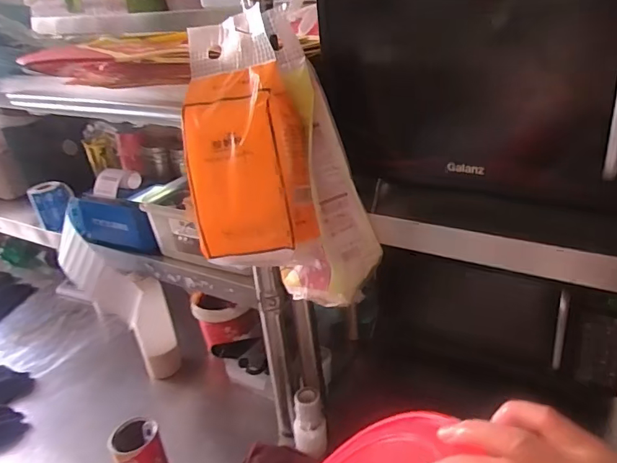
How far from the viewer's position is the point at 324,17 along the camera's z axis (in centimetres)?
56.0

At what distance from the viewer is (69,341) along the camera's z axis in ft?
3.632

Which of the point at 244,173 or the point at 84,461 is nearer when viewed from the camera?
the point at 244,173

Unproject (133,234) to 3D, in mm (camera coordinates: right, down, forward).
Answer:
(-293, 3, 834)

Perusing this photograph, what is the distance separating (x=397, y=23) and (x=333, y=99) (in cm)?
12.6

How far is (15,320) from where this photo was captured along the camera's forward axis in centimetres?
117.0

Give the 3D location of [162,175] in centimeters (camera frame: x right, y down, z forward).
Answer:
(-28.4, -11.4, 95.9)

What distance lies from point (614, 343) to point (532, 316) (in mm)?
142

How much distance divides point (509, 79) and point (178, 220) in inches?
21.84

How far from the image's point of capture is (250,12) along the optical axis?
20.82 inches

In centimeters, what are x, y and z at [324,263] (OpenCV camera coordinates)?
(2.2, 3.8, 57.7)

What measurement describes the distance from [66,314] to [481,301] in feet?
3.084

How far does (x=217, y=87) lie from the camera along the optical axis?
54.5cm

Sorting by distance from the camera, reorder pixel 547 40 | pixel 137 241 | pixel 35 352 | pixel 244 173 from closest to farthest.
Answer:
pixel 244 173, pixel 547 40, pixel 137 241, pixel 35 352

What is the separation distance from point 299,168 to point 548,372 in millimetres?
623

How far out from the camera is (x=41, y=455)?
872mm

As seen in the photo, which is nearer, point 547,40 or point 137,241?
point 547,40

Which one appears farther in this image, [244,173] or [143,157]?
[143,157]

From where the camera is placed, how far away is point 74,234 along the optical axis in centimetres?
86.6

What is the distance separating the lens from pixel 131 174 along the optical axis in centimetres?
89.0

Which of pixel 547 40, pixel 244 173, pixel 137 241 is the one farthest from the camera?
pixel 137 241

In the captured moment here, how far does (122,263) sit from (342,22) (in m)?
0.552

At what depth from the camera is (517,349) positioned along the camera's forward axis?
868 millimetres
